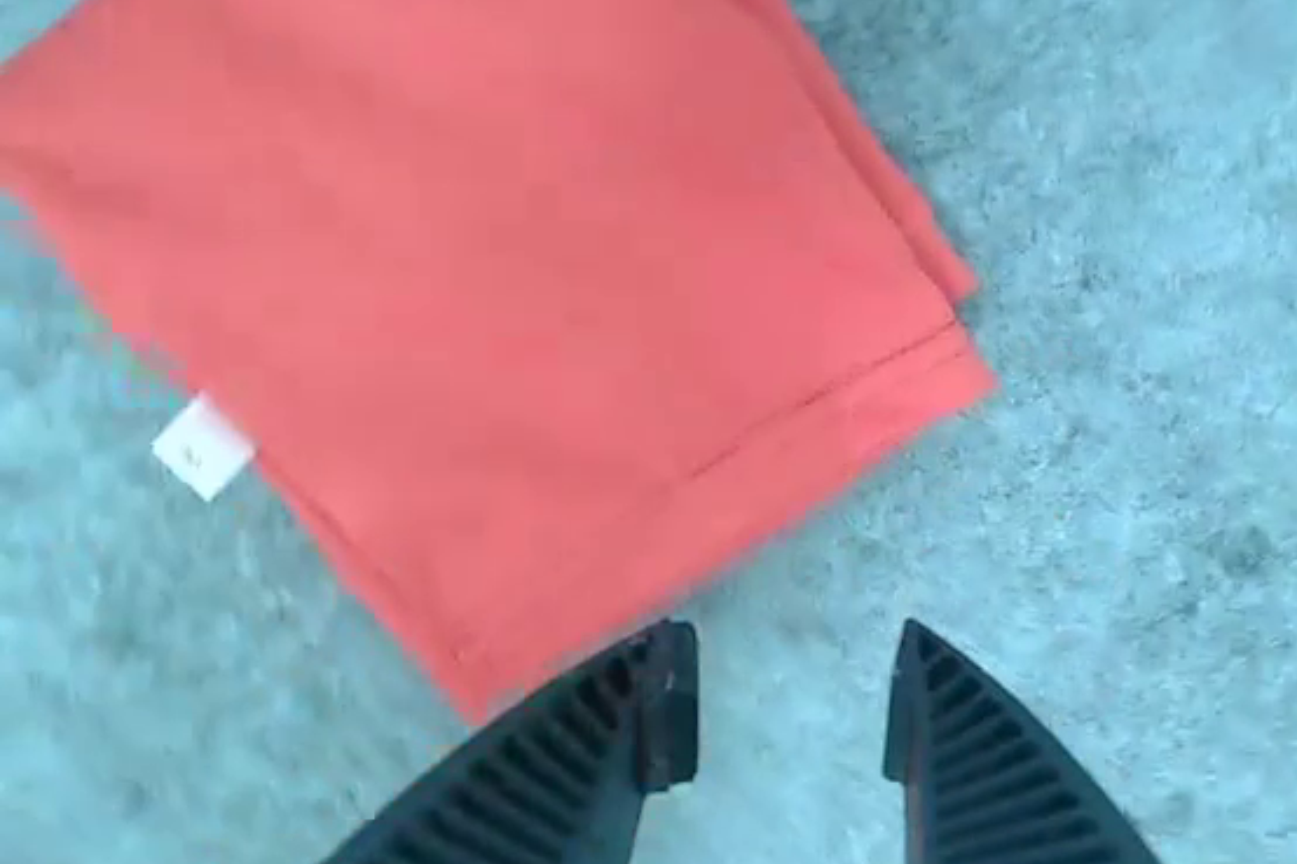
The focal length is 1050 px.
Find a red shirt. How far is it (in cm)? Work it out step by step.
Position in the image: (495, 272)
Opposite edges: (221, 407), (791, 13)
Span in the image = √((791 - 221)² + (407 - 13)²) = 693 px
Actual span ≈ 13.9 cm
Depth = focal length × actual span / span in the image = 1050 × 13.9 / 693 = 21.1 cm
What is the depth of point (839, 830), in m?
0.268
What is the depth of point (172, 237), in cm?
20.2
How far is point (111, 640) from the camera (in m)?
0.245
